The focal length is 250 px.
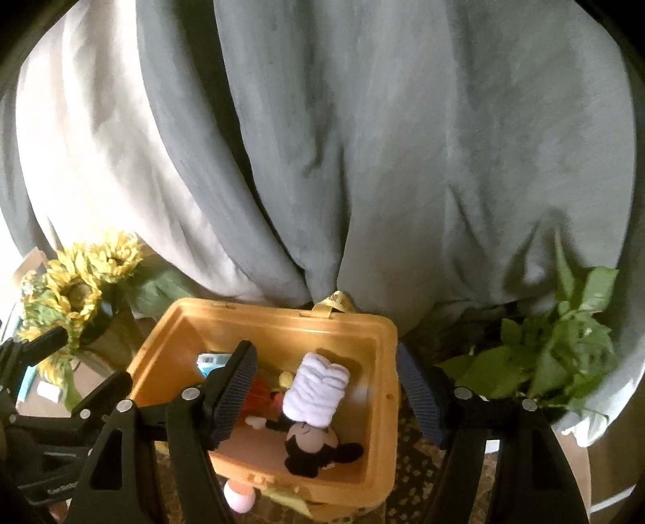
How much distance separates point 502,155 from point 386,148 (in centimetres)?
12.7

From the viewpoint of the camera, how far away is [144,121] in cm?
23.0

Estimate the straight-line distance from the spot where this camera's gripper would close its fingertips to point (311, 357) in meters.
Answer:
0.135

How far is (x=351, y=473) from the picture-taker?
7.99 inches

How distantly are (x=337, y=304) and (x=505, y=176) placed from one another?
21.6 cm

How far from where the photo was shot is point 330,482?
0.455ft

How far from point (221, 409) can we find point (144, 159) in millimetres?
352

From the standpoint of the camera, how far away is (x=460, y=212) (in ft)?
0.863

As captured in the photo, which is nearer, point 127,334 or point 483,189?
point 483,189

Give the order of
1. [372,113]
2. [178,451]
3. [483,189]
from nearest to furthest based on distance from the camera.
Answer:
[178,451] < [372,113] < [483,189]

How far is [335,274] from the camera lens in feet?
0.983

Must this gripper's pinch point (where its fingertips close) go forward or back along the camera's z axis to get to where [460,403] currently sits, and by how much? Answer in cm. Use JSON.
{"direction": "back", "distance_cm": 6.2}

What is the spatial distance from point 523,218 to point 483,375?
0.500 ft

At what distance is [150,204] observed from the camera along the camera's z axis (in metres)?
0.268

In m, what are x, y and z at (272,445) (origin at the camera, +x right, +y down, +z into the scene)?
(-0.067, 0.210, 0.252)

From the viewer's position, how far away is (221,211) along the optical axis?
230 millimetres

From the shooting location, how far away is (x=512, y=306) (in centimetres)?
28.2

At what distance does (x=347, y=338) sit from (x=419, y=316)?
0.305ft

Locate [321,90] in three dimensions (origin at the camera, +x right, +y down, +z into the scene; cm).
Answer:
(-0.4, -16.5, 17.4)

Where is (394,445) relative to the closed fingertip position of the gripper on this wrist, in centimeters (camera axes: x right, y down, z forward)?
(5.2, 9.4, 2.6)

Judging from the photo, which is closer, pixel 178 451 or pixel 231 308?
pixel 178 451

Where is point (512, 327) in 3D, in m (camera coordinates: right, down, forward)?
(0.187, 0.050, 0.193)

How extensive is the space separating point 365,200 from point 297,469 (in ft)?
0.854

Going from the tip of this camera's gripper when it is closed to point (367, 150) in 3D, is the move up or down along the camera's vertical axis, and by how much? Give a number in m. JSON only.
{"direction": "up", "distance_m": 0.123}

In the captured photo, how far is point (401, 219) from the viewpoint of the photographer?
0.186 m

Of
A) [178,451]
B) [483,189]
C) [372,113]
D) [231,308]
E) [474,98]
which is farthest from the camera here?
[231,308]

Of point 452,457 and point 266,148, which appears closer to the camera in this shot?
point 452,457
